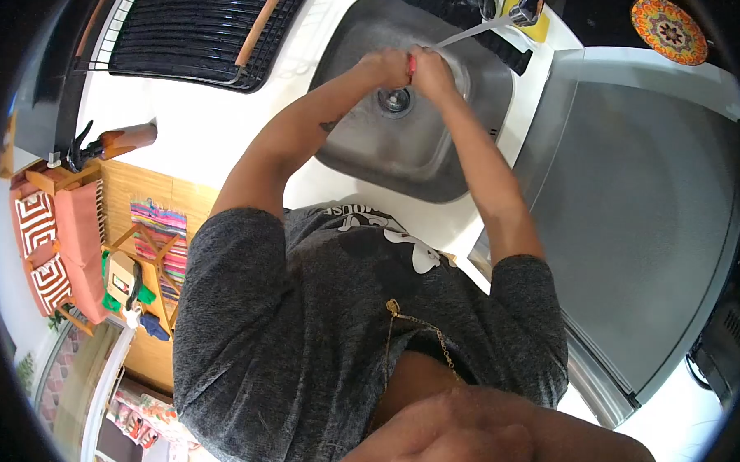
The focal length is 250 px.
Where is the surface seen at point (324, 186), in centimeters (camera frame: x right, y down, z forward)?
(-8.2, -8.0, 44.9)

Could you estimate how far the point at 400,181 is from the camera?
609mm

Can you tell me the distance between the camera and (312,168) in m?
0.431

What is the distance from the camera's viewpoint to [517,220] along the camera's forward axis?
0.296m

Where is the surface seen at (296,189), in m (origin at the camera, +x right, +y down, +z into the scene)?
(-0.132, -0.074, 0.439)

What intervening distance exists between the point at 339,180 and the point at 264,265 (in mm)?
291

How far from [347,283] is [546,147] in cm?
55.8

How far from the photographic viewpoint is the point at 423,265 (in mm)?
253

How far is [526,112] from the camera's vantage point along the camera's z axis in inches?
17.28

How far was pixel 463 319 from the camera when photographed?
0.213 m

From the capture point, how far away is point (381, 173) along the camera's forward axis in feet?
2.037

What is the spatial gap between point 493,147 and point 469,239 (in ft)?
0.871

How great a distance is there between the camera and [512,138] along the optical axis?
463 mm

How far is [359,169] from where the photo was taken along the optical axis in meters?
0.606

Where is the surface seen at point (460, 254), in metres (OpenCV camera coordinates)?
(0.205, 0.053, 0.551)
